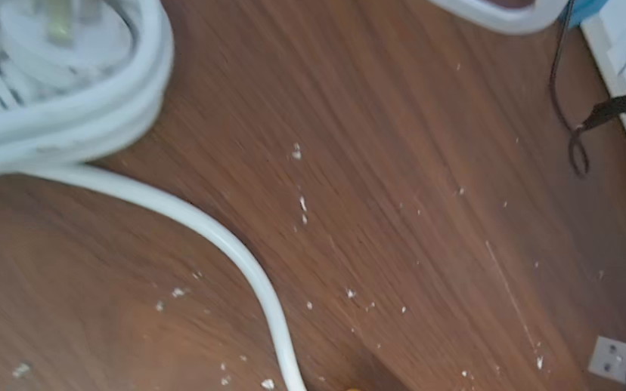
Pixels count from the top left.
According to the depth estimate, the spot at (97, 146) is 17 cm from the camera.
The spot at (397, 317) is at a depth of 25 cm.
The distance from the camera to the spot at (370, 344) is 24 cm.
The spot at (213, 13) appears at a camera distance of 22 cm.
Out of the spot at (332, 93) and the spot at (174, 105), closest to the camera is the spot at (174, 105).
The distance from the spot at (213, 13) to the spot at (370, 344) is 15 cm.
